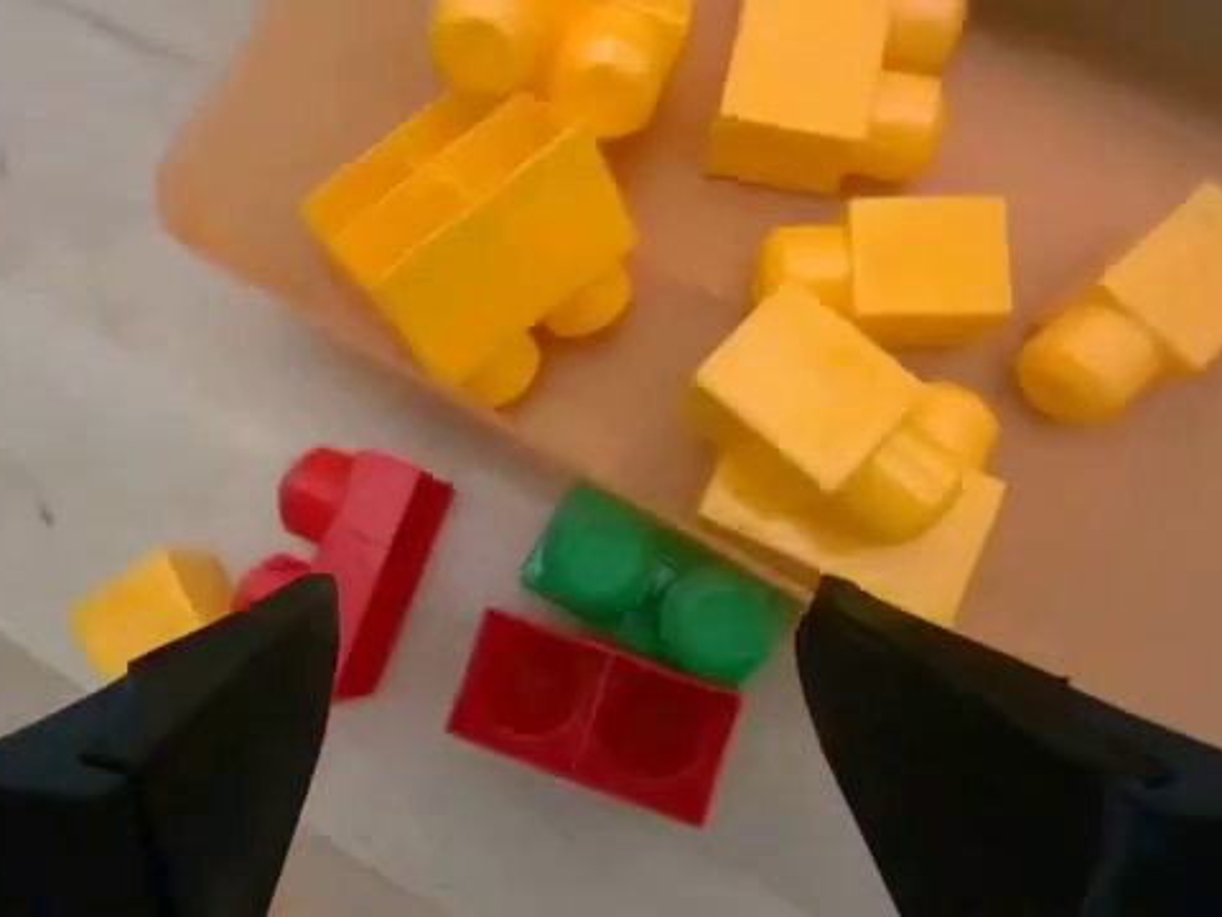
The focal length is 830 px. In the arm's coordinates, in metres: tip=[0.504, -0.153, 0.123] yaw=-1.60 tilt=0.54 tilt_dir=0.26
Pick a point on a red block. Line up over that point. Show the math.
Red block: pixel (596, 714)
Where the gripper would land: (605, 597)
Gap right in the image ≈ -0.003 m
Gap up in the image ≈ -0.028 m
Image right, in the arm's axes = (cos(yaw), sin(yaw)) = (cos(-1.60), sin(-1.60)) = (-0.029, -1.000)
Image up, in the arm's axes = (-sin(yaw), cos(yaw)) = (1.000, -0.029)
Move = gap right · image right + gap up · image up = -0.003 · (-0.029, -1.000) + (-0.028) · (1.000, -0.029) = (-0.028, 0.004) m
Goal = tip + move = (0.504, -0.153) + (-0.028, 0.004) = (0.476, -0.149) m
Distance to move = √((-0.028)² + 0.004²) = 0.028 m
Lined up to begin with (within 0.02 m)? 0.028 ≥ 0.02, so no
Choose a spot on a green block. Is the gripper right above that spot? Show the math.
Green block: pixel (660, 587)
Where the gripper would land: (605, 597)
Gap right in the image ≈ 0.014 m
Gap up in the image ≈ 0.003 m
Image right, in the arm's axes = (cos(yaw), sin(yaw)) = (cos(-1.60), sin(-1.60)) = (-0.029, -1.000)
Image up, in the arm's axes = (-sin(yaw), cos(yaw)) = (1.000, -0.029)
Move = gap right · image right + gap up · image up = 0.014 · (-0.029, -1.000) + 0.003 · (1.000, -0.029) = (0.003, -0.014) m
Goal = tip + move = (0.504, -0.153) + (0.003, -0.014) = (0.507, -0.167) m
Distance to move = √(0.003² + (-0.014)²) = 0.014 m
Lined up (within 0.02 m)? 0.014 < 0.02, so yes
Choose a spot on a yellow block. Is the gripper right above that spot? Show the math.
Yellow block: pixel (151, 607)
Where the gripper would land: (605, 597)
Gap right in the image ≈ -0.123 m
Gap up in the image ≈ -0.004 m
Image right, in the arm's axes = (cos(yaw), sin(yaw)) = (cos(-1.60), sin(-1.60)) = (-0.029, -1.000)
Image up, in the arm's axes = (-sin(yaw), cos(yaw)) = (1.000, -0.029)
Move = gap right · image right + gap up · image up = -0.123 · (-0.029, -1.000) + (-0.004) · (1.000, -0.029) = (0.000, 0.123) m
Goal = tip + move = (0.504, -0.153) + (0.000, 0.123) = (0.504, -0.030) m
Distance to move = √(0.000² + 0.123²) = 0.123 m
Lined up (within 0.02 m)? 0.123 ≥ 0.02, so no
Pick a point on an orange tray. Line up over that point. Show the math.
Orange tray: pixel (1106, 513)
Where the gripper would land: (605, 597)
Gap right in the image ≈ 0.135 m
Gap up in the image ≈ 0.023 m
Image right, in the arm's axes = (cos(yaw), sin(yaw)) = (cos(-1.60), sin(-1.60)) = (-0.029, -1.000)
Image up, in the arm's axes = (-sin(yaw), cos(yaw)) = (1.000, -0.029)
Move = gap right · image right + gap up · image up = 0.135 · (-0.029, -1.000) + 0.023 · (1.000, -0.029) = (0.019, -0.136) m
Goal = tip + move = (0.504, -0.153) + (0.019, -0.136) = (0.523, -0.289) m
Distance to move = √(0.019² + (-0.136)²) = 0.137 m
Lined up to begin with (within 0.02 m)? 0.137 ≥ 0.02, so no
